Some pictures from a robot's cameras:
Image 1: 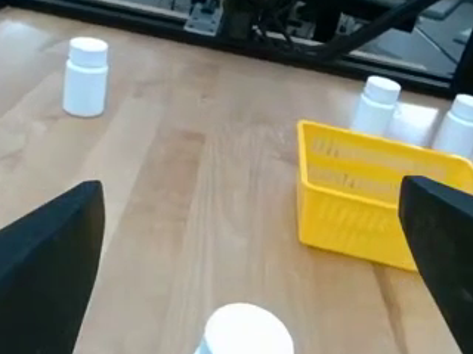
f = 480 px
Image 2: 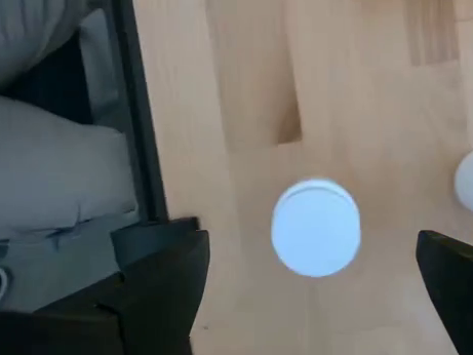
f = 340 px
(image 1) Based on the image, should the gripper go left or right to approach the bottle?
left
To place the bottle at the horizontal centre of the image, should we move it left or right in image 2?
left
